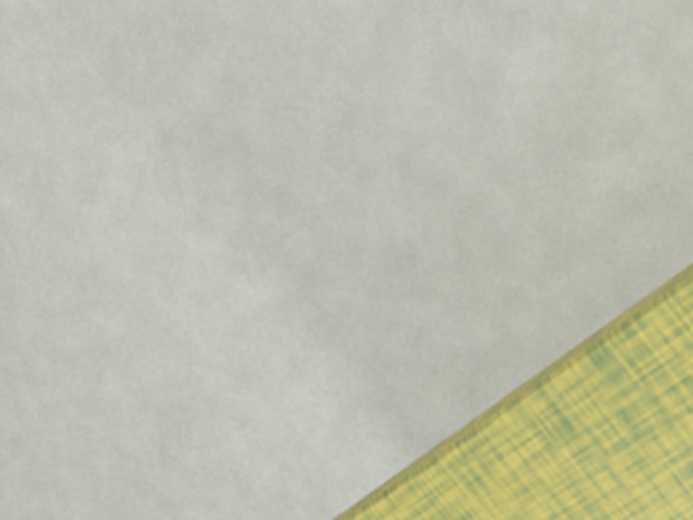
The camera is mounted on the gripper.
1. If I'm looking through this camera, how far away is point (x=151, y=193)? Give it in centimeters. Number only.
154
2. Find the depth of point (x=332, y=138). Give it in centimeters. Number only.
134
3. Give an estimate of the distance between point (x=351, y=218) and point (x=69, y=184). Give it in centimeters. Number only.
54
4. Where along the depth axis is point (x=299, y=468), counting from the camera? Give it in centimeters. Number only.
154
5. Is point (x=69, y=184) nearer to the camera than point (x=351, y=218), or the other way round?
point (x=351, y=218)
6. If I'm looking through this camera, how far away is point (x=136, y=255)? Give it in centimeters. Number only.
160
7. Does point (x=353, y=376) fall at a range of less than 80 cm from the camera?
No
